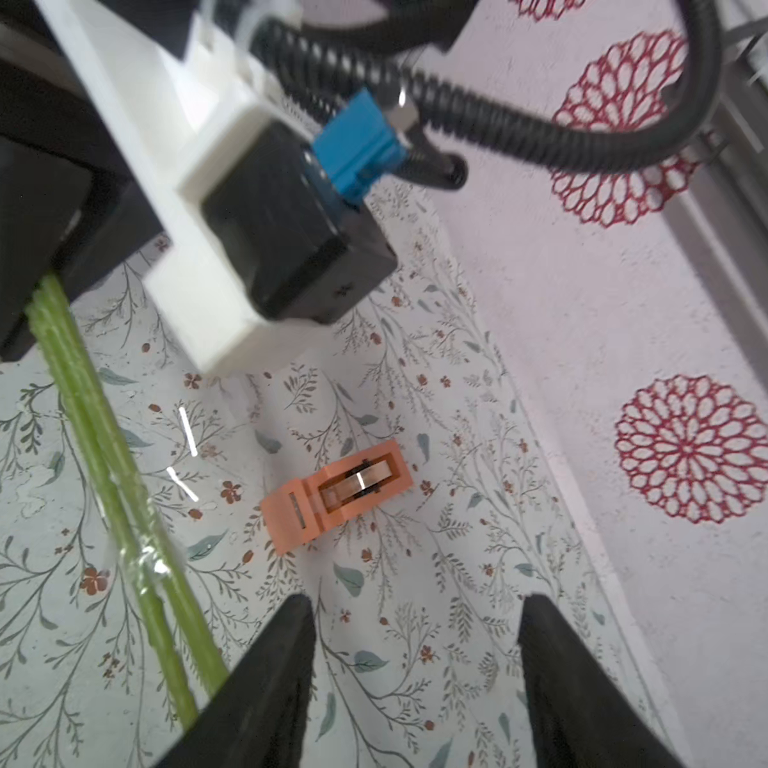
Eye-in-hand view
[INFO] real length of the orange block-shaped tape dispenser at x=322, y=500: 12.4 centimeters
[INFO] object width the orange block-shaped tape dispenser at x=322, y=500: 4.3 centimeters
